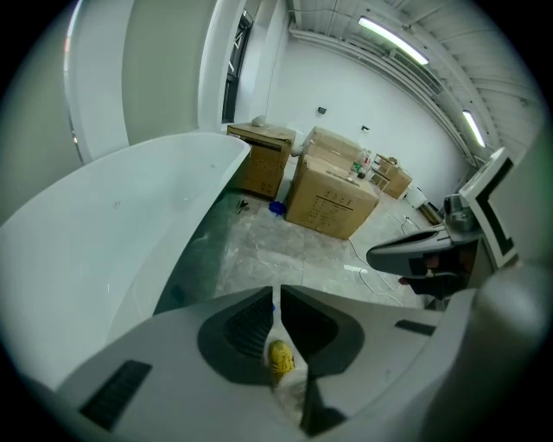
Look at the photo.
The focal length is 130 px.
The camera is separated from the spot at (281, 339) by 49.8 centimetres.
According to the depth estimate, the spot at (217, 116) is 92.1 centimetres from the camera.
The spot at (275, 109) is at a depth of 246.9 centimetres.
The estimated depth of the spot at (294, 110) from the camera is 245.7 centimetres.
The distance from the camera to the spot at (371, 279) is 84.6 centimetres.
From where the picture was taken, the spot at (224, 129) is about 116.0 centimetres away.
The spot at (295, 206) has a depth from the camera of 93.9 centimetres.
